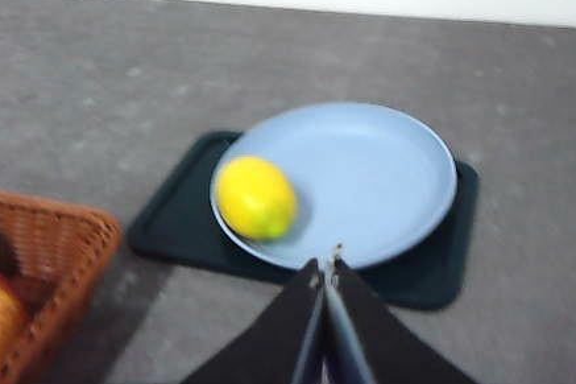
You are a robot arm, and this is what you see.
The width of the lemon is 6.0 cm.
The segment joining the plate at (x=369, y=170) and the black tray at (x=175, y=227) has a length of 17.1 cm.
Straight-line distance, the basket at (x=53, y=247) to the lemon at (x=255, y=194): 15.5 cm.
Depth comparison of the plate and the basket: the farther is the plate.
